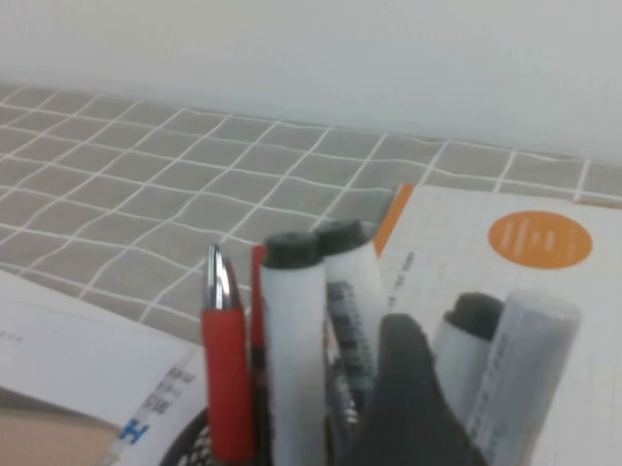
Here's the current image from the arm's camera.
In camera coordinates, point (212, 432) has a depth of one hundred sixty-two millimetres.
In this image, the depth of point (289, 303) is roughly one hundred forty-seven millimetres.
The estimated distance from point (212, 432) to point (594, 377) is one hundred ninety millimetres.
